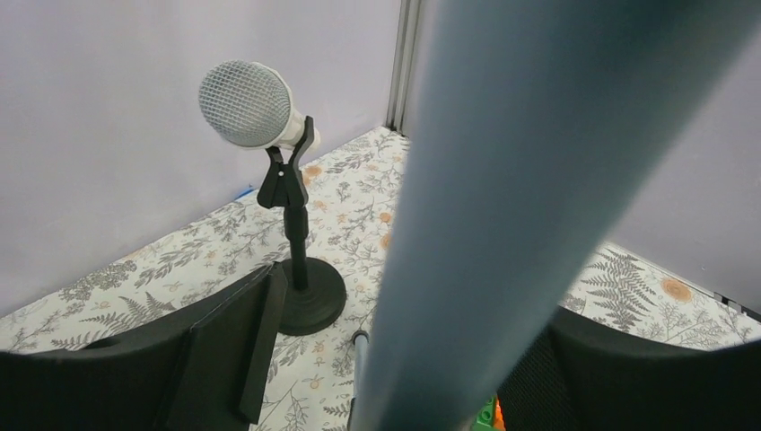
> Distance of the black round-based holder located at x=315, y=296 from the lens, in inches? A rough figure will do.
Approximately 18 in
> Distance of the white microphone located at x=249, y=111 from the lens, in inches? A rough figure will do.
Approximately 8 in
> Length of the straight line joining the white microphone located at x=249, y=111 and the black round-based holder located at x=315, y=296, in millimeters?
Approximately 295 mm
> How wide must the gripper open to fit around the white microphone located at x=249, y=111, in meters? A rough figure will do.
Approximately 0.05 m
